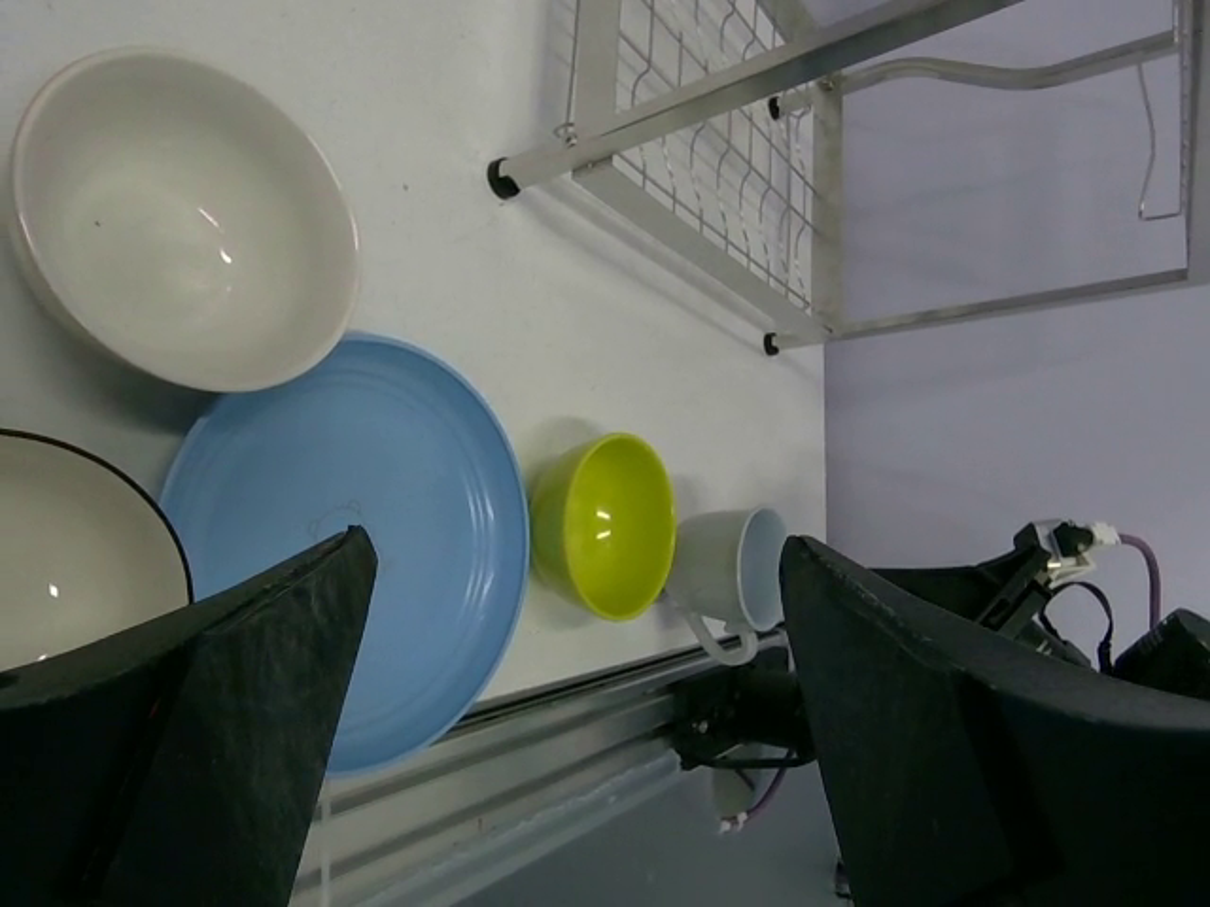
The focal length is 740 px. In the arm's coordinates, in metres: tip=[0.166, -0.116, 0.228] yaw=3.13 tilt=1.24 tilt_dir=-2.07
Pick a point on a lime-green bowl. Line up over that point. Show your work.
Lime-green bowl: pixel (602, 509)
Where the gripper would land: (122, 534)
Gap right in the picture ≈ 0.275 m
Gap up in the picture ≈ 0.021 m
Picture right, in the arm's axes = (cos(yaw), sin(yaw)) = (cos(3.13), sin(3.13)) = (-1.000, 0.012)
Picture up, in the arm's axes = (-sin(yaw), cos(yaw)) = (-0.012, -1.000)
Move = gap right × picture right + gap up × picture up = 0.275 × (-1.000, 0.012) + 0.021 × (-0.012, -1.000) = (-0.275, -0.018) m
New position = tip + move = (0.166, -0.116) + (-0.275, -0.018) = (-0.109, -0.134) m
Length of the move = √((-0.275)² + (-0.018)²) = 0.276 m
Already lined up (within 0.02 m)? 0.276 ≥ 0.02, so no
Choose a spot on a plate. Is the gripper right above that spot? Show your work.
Plate: pixel (380, 439)
Where the gripper would land: (122, 534)
Gap right in the picture ≈ 0.111 m
Gap up in the picture ≈ 0.050 m
Picture right, in the arm's axes = (cos(yaw), sin(yaw)) = (cos(3.13), sin(3.13)) = (-1.000, 0.012)
Picture up, in the arm's axes = (-sin(yaw), cos(yaw)) = (-0.012, -1.000)
Move = gap right × picture right + gap up × picture up = 0.111 × (-1.000, 0.012) + 0.050 × (-0.012, -1.000) = (-0.112, -0.049) m
New position = tip + move = (0.166, -0.116) + (-0.112, -0.049) = (0.054, -0.165) m
Length of the move = √((-0.112)² + (-0.049)²) = 0.122 m
Lined up (within 0.02 m)? 0.122 ≥ 0.02, so no
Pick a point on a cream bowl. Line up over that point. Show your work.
Cream bowl: pixel (186, 235)
Where the gripper would land: (122, 534)
Gap right in the picture ≈ 0.014 m
Gap up in the picture ≈ 0.125 m
Picture right, in the arm's axes = (cos(yaw), sin(yaw)) = (cos(3.13), sin(3.13)) = (-1.000, 0.012)
Picture up, in the arm's axes = (-sin(yaw), cos(yaw)) = (-0.012, -1.000)
Move = gap right × picture right + gap up × picture up = 0.014 × (-1.000, 0.012) + 0.125 × (-0.012, -1.000) = (-0.015, -0.125) m
New position = tip + move = (0.166, -0.116) + (-0.015, -0.125) = (0.151, -0.241) m
Length of the move = √((-0.015)² + (-0.125)²) = 0.126 m
Already lined up (within 0.02 m)? 0.126 ≥ 0.02, so no
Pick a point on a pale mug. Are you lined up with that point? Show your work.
Pale mug: pixel (725, 577)
Where the gripper would land: (122, 534)
Gap right in the picture ≈ 0.324 m
Gap up in the picture ≈ -0.022 m
Picture right, in the arm's axes = (cos(yaw), sin(yaw)) = (cos(3.13), sin(3.13)) = (-1.000, 0.012)
Picture up, in the arm's axes = (-sin(yaw), cos(yaw)) = (-0.012, -1.000)
Move = gap right × picture right + gap up × picture up = 0.324 × (-1.000, 0.012) + (-0.022) × (-0.012, -1.000) = (-0.324, 0.026) m
New position = tip + move = (0.166, -0.116) + (-0.324, 0.026) = (-0.158, -0.090) m
Length of the move = √((-0.324)² + 0.026²) = 0.325 m
Lined up (within 0.02 m)? 0.325 ≥ 0.02, so no
